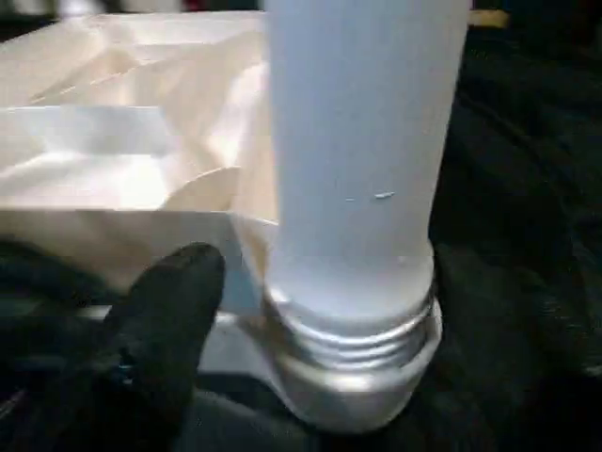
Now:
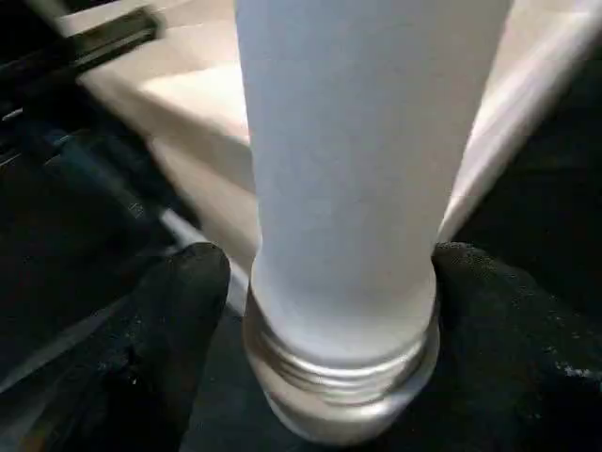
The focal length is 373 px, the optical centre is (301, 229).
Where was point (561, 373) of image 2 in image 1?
on the gripper
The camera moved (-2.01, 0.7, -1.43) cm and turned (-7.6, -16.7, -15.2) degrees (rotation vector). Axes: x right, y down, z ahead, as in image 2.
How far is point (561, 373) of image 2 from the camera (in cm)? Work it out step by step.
Same point in image 1: it moves with the camera, so can't triangulate
Estimated depth ≈ 5.9 cm
